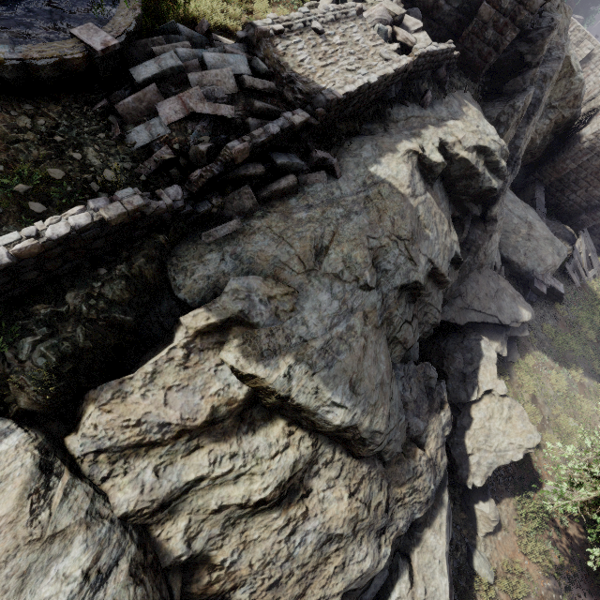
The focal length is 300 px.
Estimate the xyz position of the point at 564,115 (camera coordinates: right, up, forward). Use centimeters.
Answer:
(1606, 1117, 1819)

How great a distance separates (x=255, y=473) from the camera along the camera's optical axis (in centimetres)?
407

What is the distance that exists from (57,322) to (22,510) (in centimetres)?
177

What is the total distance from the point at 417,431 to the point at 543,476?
9.85m

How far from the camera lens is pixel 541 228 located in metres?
17.7

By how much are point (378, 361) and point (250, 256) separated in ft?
8.98

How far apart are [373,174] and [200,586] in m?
7.17

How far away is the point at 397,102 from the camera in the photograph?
764 centimetres

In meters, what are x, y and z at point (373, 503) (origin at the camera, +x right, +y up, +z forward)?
(1.29, -3.59, 5.28)

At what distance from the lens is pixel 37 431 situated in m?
3.13

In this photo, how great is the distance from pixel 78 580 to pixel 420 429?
602 cm

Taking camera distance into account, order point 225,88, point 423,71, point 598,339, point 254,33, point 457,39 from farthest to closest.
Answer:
point 598,339, point 457,39, point 423,71, point 254,33, point 225,88

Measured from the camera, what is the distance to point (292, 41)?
5598 millimetres

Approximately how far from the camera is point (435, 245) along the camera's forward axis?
6875 mm

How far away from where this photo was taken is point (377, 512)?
5.33 m

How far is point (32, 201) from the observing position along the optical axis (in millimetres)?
3562

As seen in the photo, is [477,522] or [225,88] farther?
[477,522]

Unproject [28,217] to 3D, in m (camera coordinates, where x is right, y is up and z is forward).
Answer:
(-3.15, 0.96, 3.48)

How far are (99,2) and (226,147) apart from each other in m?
3.35

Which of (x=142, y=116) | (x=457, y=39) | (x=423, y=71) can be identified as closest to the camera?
(x=142, y=116)

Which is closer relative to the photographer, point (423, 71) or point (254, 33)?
point (254, 33)

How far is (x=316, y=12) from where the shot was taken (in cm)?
613

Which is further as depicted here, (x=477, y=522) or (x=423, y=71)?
(x=477, y=522)
